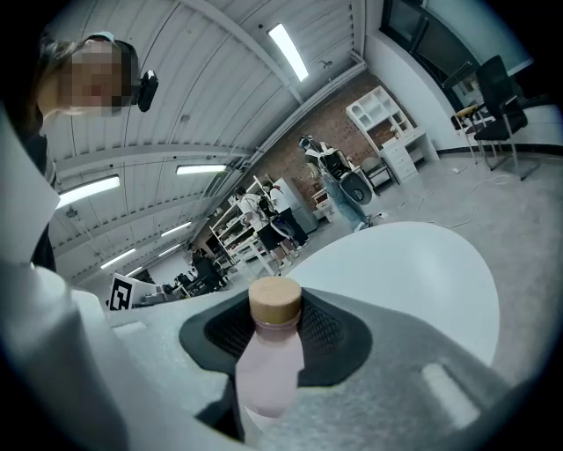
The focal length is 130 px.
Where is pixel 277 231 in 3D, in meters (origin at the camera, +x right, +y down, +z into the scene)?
(-0.022, 0.148, 2.279)

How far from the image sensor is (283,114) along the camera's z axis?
288.3cm

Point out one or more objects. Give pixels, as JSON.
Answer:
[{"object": "cork-capped pink bottle", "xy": [266, 360]}]

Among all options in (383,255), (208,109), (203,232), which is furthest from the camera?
(203,232)

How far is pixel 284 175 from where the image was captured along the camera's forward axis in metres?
3.659

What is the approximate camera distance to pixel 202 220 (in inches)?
192.89

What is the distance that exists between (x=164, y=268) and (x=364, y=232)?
23.587ft

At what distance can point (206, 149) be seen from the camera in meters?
2.368

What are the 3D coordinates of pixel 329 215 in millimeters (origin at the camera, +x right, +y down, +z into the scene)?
(1153, -164, 2927)

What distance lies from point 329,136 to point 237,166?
2.649m

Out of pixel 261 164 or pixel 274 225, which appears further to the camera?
pixel 261 164

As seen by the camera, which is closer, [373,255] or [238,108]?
[373,255]

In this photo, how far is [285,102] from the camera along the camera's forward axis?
2.496 metres

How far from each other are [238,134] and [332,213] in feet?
9.319

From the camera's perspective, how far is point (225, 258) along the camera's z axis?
16.658 feet

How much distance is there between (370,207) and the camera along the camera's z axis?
2199mm

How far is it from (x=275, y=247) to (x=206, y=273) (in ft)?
5.868

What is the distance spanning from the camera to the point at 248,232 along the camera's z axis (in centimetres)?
439.6
